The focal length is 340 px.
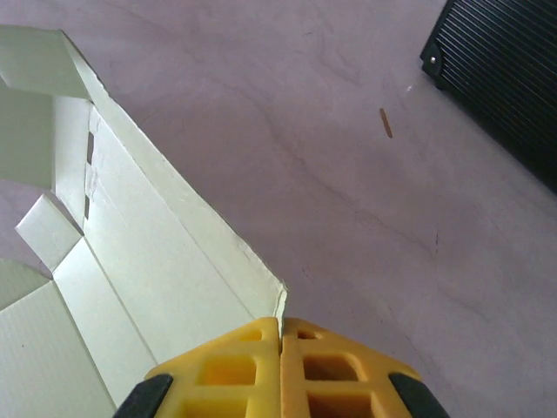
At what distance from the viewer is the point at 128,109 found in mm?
330

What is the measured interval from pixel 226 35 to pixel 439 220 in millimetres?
313

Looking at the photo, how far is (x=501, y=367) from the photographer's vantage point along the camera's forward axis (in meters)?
0.231

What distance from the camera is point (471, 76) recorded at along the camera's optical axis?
328mm

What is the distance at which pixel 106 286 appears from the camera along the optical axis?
0.667ft

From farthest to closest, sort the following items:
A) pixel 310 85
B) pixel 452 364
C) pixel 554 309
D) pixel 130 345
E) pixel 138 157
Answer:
pixel 310 85 > pixel 554 309 > pixel 452 364 > pixel 130 345 > pixel 138 157

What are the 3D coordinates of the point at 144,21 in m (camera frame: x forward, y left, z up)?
(0.405, 0.156, 0.226)

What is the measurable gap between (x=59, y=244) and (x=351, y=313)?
20.8cm

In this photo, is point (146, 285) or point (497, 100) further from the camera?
point (497, 100)

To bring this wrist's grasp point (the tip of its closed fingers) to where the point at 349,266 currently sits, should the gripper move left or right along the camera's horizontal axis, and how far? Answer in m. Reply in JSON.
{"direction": "right", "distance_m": 0.056}

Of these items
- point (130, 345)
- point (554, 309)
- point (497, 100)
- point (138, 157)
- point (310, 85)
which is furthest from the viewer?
point (310, 85)

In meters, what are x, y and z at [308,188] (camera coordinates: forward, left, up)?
(0.297, -0.029, 0.019)

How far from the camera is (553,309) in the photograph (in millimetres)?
255

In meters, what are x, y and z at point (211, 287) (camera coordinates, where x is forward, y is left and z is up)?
(0.135, 0.025, -0.031)

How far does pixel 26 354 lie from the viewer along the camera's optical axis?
211 mm

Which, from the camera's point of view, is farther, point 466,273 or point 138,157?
point 466,273

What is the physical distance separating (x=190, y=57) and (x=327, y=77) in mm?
154

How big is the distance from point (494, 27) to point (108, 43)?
38.6cm

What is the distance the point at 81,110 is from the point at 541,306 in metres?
0.338

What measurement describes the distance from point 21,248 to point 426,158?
349 millimetres

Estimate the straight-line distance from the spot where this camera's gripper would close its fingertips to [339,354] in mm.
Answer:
26

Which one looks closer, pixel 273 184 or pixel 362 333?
pixel 362 333

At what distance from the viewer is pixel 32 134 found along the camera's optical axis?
211 mm

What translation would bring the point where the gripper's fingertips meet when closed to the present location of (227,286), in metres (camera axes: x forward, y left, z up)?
(0.034, 0.019, 0.007)

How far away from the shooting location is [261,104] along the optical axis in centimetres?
34.7

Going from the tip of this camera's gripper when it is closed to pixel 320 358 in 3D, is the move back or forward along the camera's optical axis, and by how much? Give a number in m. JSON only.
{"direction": "back", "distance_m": 0.022}

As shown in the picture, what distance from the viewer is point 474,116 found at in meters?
0.345
